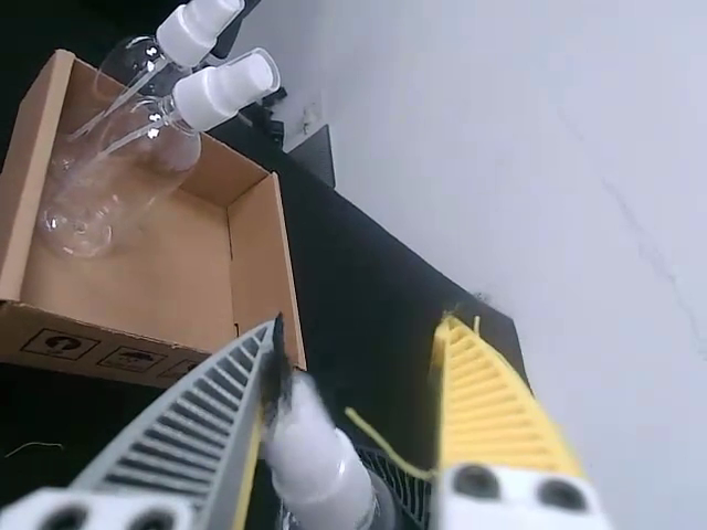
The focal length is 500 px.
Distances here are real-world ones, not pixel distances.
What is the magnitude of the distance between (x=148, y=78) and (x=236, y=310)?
0.15 meters

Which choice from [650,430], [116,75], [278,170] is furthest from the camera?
[650,430]

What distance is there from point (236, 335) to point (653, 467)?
57.6 cm

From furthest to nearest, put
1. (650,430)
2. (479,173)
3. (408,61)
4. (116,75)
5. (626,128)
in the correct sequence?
(408,61)
(479,173)
(626,128)
(650,430)
(116,75)

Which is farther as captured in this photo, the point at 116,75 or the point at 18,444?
the point at 116,75

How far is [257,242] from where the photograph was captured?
35.8 cm

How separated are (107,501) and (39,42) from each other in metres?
0.35

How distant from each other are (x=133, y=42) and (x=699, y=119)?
79.0 cm

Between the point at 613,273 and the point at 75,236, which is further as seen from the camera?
the point at 613,273

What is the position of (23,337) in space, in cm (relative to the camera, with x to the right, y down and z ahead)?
(-12.8, 3.2, 20.2)

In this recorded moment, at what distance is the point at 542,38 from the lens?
0.99 metres

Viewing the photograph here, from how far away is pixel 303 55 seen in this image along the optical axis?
5.747 feet

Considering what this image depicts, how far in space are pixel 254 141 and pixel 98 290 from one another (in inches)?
9.57

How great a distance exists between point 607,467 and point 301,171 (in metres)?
0.55

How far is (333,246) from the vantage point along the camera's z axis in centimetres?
49.2

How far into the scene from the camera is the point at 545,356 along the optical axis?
0.78 m

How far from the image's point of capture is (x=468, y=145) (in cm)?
104.8

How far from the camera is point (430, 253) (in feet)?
3.40

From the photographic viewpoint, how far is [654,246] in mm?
720

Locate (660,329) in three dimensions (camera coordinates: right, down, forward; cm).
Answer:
(42.7, 9.7, 67.6)

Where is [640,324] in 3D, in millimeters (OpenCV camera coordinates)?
(412, 92, 697)

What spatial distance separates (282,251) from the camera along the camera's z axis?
1.115 feet

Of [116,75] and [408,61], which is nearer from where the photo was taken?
[116,75]
